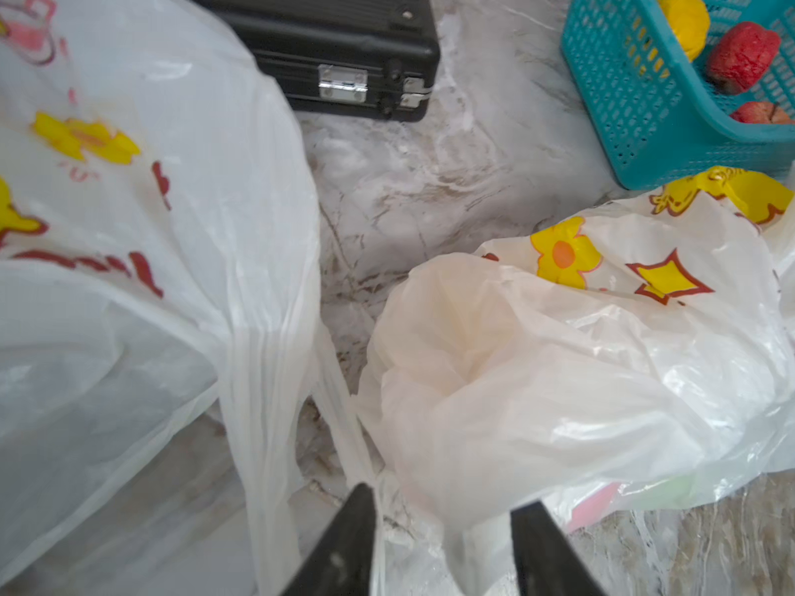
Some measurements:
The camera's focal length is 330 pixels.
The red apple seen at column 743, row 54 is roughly 6.3 cm across.
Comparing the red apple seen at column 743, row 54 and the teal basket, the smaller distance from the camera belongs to the teal basket.
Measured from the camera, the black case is 22.3 cm away.
